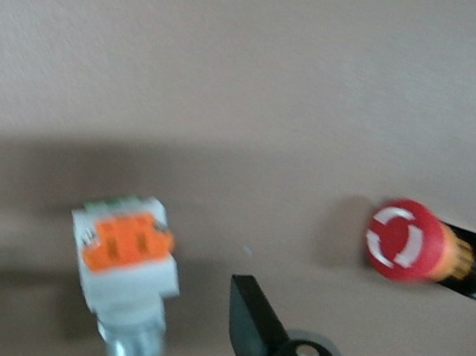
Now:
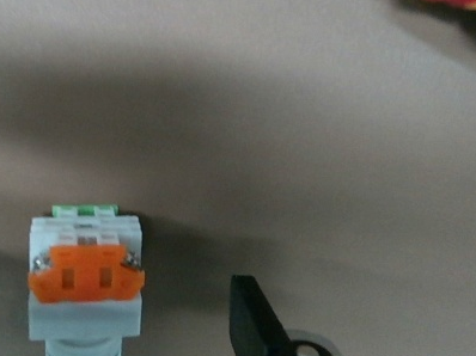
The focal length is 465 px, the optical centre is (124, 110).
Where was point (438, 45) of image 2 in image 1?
[398, 287]
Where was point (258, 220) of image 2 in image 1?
out of view
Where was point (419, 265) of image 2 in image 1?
out of view
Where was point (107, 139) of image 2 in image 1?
out of view
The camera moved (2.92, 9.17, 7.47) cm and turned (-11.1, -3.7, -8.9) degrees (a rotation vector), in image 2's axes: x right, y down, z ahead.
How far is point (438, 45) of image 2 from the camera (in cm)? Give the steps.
In image 1: (398, 287)
Lens distortion: small
Corrected for the turn = (398, 287) rotated by (11.1, 3.7, 8.9) degrees = (398, 235)
Parallax in y = 235 − 45 = 190 px
Pixels from centre = 235 − 110 = 125 px
Depth = (focal length × move down − pixels from centre × move ahead) ÷ parallax = (465 × 9.17 − 125 × 7.47) ÷ 190 = (4264.05 − 933.75) ÷ 190 = 3330.3 ÷ 190 = 17.5 cm
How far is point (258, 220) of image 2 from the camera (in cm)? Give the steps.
In image 1: out of view, so can't triangulate
Depth by eye ≈ 18.1 cm
